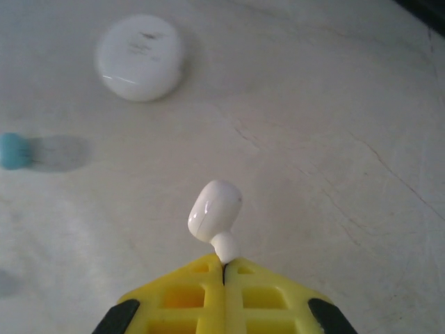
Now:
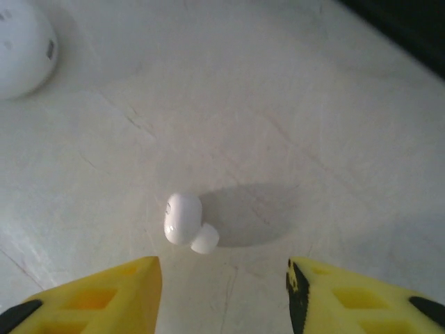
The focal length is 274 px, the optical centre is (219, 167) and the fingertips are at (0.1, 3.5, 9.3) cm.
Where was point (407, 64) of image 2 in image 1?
out of view
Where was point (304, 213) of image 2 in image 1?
[398, 242]
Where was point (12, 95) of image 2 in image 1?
[147, 99]
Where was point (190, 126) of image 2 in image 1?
[292, 144]
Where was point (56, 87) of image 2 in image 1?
[180, 96]
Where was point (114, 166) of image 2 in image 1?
[219, 169]
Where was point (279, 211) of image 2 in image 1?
[372, 235]
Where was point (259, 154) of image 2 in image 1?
[355, 177]
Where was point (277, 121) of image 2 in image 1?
[376, 150]
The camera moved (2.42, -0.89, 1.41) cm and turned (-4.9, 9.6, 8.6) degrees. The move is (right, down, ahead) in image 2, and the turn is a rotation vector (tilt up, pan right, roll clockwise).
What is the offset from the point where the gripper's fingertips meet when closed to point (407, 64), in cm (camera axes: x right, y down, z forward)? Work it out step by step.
Same point in image 1: out of view, so can't triangulate
Estimated depth ≈ 13.3 cm
Right of the camera ≈ 9.3 cm
Down from the camera ≈ -5.1 cm
From the fingertips = (right, down, depth) − fingertips = (9.3, -5.1, 13.3) − (0.1, 3.5, 9.3) = (9.2, -8.6, 4.0) cm
Between the fingers? no
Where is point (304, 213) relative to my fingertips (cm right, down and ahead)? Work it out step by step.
Same point in image 1: (398, 242)
Lens distortion: small
Corrected for the turn = (398, 242) rotated by (4.9, -9.6, -8.6) degrees = (343, 191)
Shift in x = 343 − 304 = 39 px
Pixels from centre = 343 − 219 = 124 px
Depth = (focal length × move right − pixels from centre × move ahead) / shift = (274 × 2.42 − 124 × 1.41) / 39 = (663.08 − 174.84) / 39 = 488.24 / 39 = 12.5 cm
Right of the camera = (x − centre x) × depth / focal length = (304 − 219) × 12.5 / 274 = 3.9 cm
Down from the camera = (y − centre y) × depth / focal length = (213 − 167) × 12.5 / 274 = 2.1 cm
From the fingertips = (right, down, depth) − fingertips = (3.9, 2.1, 12.5) − (0.1, 3.5, 9.3) = (3.8, -1.4, 3.2) cm
Between the fingers? no
